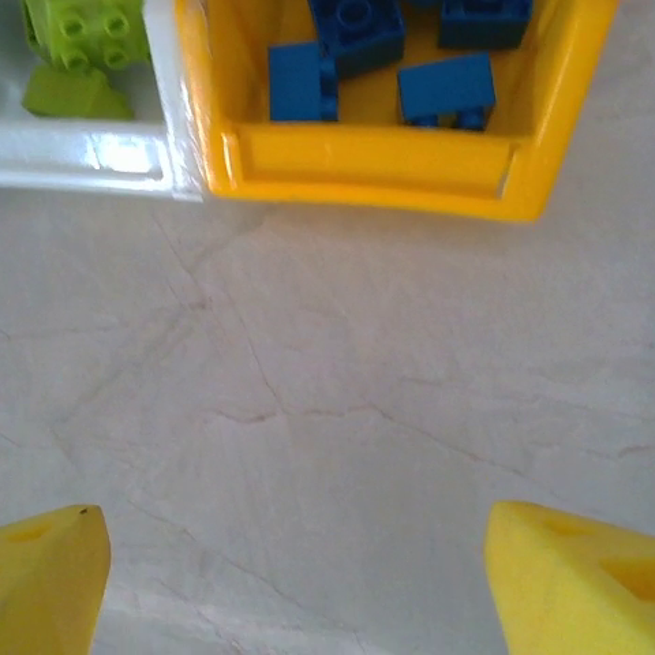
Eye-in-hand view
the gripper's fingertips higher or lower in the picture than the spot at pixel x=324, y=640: higher
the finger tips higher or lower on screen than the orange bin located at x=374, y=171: lower
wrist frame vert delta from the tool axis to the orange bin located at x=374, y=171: up: 1.6 inches
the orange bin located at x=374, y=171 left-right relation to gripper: right
